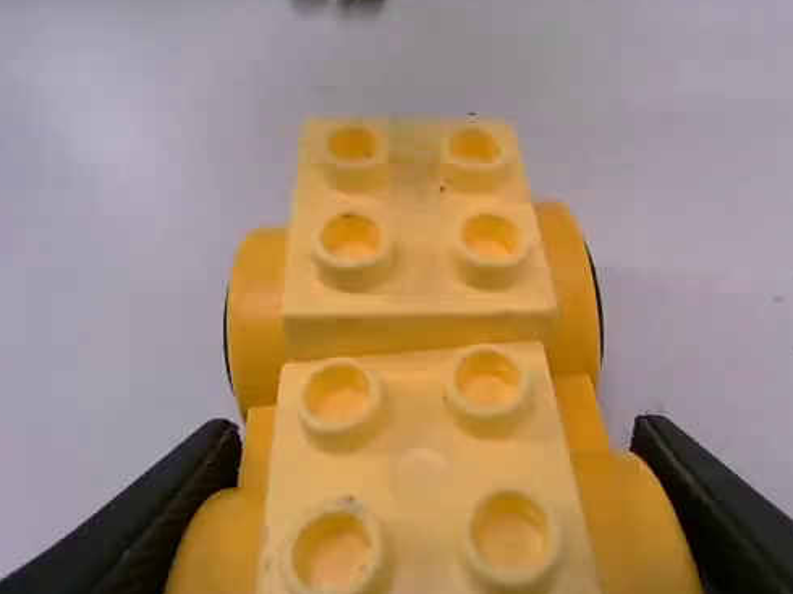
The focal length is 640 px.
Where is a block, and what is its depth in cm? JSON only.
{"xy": [424, 486], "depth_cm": 6.8}
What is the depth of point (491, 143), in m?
0.100
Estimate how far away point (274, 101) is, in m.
0.194
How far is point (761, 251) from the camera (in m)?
0.137
